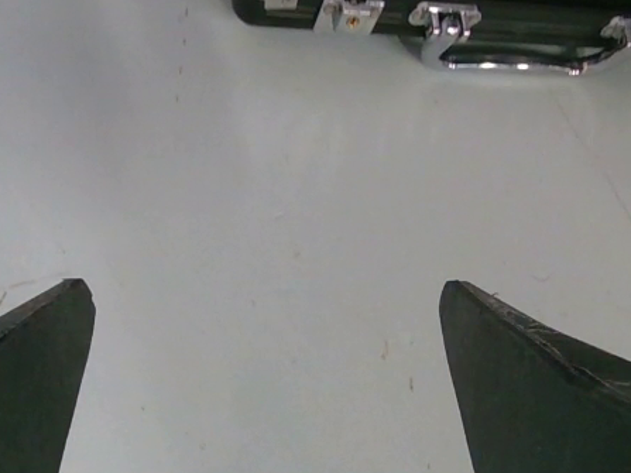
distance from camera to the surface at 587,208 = 32.2 cm
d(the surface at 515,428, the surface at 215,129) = 20.6 cm
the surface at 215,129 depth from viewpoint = 27.8 cm
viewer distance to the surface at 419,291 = 28.5 cm
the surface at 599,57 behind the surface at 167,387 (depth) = 8.4 cm
